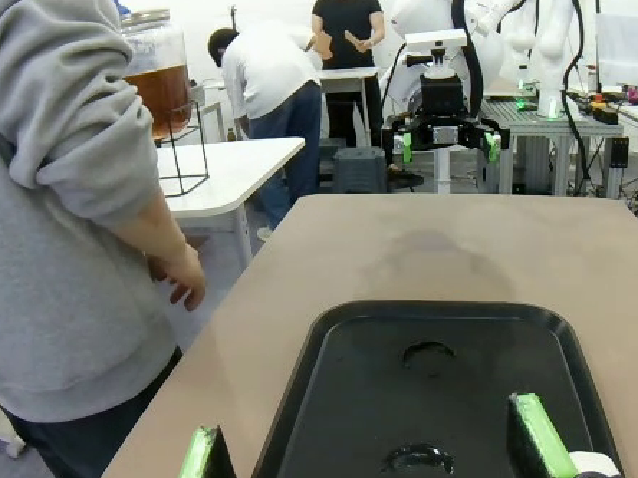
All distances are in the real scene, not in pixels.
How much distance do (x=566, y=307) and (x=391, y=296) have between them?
0.668ft

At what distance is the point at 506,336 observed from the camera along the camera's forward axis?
496 mm

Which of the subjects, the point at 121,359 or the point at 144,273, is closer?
the point at 121,359

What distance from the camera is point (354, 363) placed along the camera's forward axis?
1.584 ft

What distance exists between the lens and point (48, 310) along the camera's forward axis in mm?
462

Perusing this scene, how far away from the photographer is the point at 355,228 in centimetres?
79.1

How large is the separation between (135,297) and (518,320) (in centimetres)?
41.2

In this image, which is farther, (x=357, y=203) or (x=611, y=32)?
(x=611, y=32)

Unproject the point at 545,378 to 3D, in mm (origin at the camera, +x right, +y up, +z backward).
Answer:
(204, -126, -429)

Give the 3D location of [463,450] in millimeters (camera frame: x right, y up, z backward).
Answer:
(109, -161, -364)

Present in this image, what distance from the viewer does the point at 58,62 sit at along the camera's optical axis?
0.363m

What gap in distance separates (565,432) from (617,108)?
2.385 metres

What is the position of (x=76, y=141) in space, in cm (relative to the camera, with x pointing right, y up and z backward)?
(-20.1, 8.2, -39.6)

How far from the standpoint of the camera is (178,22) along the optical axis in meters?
3.990

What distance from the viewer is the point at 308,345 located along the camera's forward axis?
49.6 cm

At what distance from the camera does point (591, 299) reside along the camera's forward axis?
54.2 cm

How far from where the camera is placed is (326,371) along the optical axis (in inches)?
18.83

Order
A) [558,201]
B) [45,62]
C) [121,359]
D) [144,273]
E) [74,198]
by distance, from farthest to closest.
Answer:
[558,201] → [144,273] → [121,359] → [74,198] → [45,62]

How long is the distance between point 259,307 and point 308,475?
26.6cm

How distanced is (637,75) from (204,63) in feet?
10.642

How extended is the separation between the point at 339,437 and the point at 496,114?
2292 millimetres

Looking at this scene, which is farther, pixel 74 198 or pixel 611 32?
pixel 611 32

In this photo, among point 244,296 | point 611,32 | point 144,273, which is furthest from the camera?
point 611,32
